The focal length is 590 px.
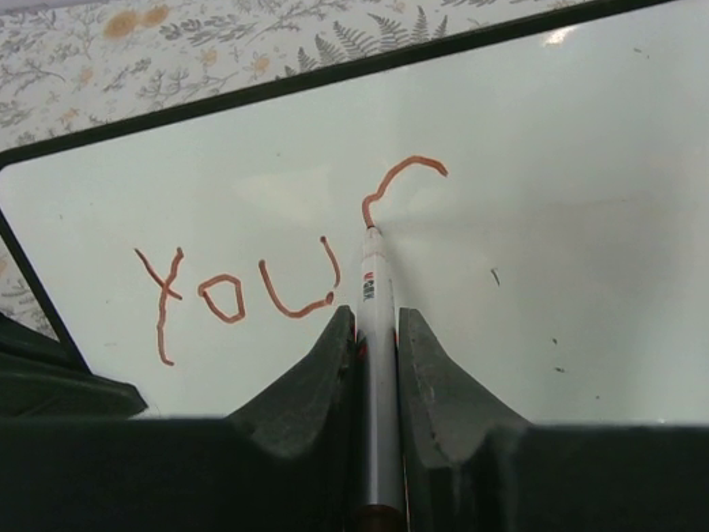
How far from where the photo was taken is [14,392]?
0.848ft

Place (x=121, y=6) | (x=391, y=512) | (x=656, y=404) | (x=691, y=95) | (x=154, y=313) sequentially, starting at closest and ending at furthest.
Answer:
(x=391, y=512), (x=691, y=95), (x=656, y=404), (x=154, y=313), (x=121, y=6)

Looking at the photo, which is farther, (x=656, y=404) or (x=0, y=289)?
(x=0, y=289)

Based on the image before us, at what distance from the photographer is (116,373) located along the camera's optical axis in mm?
267

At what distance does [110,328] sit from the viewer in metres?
0.26

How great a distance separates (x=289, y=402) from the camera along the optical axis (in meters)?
0.09

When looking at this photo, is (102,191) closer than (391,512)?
No

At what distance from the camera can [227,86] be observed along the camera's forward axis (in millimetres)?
502

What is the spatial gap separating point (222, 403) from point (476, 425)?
0.20 m

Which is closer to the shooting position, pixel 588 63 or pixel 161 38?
pixel 588 63

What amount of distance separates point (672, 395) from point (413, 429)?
0.596ft

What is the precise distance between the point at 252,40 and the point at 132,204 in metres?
0.34

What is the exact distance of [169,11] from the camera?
578 mm

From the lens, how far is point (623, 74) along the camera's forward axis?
0.17 meters

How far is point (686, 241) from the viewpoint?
0.634 ft

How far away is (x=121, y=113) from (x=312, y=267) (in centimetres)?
38.6

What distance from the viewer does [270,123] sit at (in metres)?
0.20

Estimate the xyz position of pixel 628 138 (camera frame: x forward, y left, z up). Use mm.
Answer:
(181, -87, 41)

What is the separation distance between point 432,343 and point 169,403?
187 millimetres

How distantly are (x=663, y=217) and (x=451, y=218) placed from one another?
0.233 feet

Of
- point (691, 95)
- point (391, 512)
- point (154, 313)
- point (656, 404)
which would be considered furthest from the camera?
point (154, 313)

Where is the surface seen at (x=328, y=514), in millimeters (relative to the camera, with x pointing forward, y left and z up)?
(73, 3, -30)

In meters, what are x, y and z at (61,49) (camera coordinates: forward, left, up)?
(0.609, 0.300, 0.222)
